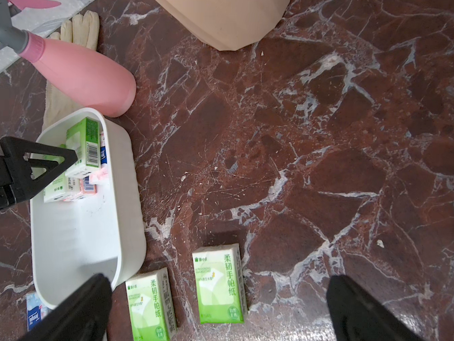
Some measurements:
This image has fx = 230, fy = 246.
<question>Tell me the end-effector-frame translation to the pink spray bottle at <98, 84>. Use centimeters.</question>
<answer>left 17.8 centimeters / up 2.2 centimeters / forward 27.6 centimeters</answer>
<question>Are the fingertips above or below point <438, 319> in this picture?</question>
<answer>above</answer>
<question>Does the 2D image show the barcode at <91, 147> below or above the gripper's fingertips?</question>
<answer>above</answer>
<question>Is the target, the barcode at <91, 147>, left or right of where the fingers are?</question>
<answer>left</answer>
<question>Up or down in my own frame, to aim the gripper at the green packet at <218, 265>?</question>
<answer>down</answer>
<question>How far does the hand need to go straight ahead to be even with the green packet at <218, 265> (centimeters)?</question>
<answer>12.1 centimeters</answer>
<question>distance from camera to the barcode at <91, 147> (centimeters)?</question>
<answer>34.0 centimeters</answer>
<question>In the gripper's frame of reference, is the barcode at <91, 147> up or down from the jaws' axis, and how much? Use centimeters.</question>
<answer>down 5.8 centimeters</answer>
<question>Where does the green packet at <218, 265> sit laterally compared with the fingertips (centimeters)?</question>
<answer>left 0.2 centimeters</answer>
